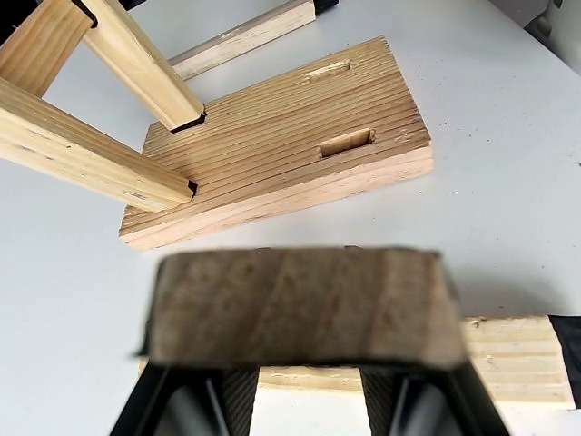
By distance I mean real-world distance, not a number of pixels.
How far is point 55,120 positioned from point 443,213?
21.7cm

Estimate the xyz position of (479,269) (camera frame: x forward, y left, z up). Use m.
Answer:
(0.148, -0.097, -0.018)

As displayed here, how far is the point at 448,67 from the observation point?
22.8cm

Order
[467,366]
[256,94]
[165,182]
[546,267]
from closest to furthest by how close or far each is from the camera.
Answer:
[467,366]
[546,267]
[165,182]
[256,94]

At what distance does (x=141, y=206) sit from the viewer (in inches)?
7.97

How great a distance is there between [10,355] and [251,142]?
0.280 m

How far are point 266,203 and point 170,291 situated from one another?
0.468 feet

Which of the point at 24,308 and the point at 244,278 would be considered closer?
the point at 244,278

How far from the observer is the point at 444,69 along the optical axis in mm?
228

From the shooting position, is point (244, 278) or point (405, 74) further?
point (405, 74)

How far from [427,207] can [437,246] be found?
0.092 ft

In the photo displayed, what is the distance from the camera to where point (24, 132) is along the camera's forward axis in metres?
0.127

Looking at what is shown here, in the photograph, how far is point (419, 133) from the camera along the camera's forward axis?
175mm

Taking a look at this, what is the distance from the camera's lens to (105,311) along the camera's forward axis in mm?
223

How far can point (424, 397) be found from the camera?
2.16 inches

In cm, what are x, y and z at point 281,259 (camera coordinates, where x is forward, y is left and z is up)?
(6.9, 0.4, -0.6)

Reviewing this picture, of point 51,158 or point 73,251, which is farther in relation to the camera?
point 73,251

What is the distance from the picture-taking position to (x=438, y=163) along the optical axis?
18.7 centimetres

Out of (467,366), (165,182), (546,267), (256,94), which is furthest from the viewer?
(256,94)

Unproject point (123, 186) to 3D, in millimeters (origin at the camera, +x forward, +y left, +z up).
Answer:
(176, 113, 31)

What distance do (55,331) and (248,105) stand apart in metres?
0.255

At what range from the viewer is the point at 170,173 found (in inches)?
7.74

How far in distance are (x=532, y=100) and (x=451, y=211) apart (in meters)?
0.104
